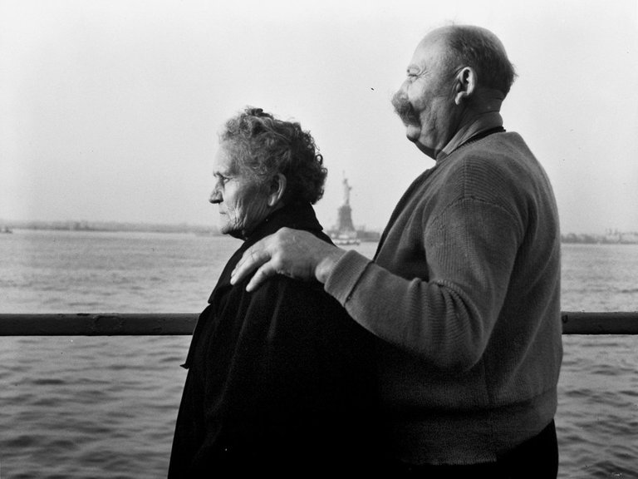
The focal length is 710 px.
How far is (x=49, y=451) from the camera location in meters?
3.96

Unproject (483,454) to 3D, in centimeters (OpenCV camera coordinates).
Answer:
(31, 41, 135)

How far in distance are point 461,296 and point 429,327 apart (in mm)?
73

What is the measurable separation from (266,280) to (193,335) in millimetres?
323

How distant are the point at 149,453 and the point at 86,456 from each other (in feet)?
1.86

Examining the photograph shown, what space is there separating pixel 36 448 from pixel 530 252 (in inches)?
137

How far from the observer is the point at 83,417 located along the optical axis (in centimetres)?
538

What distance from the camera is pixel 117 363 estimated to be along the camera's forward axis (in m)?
8.79

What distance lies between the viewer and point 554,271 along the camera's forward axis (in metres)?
1.44

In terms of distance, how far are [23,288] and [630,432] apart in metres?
29.5

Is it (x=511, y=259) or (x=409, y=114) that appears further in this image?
(x=409, y=114)

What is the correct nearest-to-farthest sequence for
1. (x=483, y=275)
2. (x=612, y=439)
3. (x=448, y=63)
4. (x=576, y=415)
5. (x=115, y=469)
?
1. (x=483, y=275)
2. (x=448, y=63)
3. (x=115, y=469)
4. (x=612, y=439)
5. (x=576, y=415)

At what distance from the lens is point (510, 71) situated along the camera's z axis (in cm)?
150

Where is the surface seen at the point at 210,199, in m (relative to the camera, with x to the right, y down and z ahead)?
(-0.25, -0.09, 1.64)

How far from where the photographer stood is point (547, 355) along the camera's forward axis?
4.79ft

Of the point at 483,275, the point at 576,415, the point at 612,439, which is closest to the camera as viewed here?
the point at 483,275

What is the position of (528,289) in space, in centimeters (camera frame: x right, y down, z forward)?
(41, 10, 137)

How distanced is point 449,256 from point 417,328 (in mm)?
136

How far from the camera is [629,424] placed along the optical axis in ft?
18.9

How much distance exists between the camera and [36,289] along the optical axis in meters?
31.6

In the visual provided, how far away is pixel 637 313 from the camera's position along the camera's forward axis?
2277mm

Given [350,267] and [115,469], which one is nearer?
[350,267]

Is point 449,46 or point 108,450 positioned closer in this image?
point 449,46
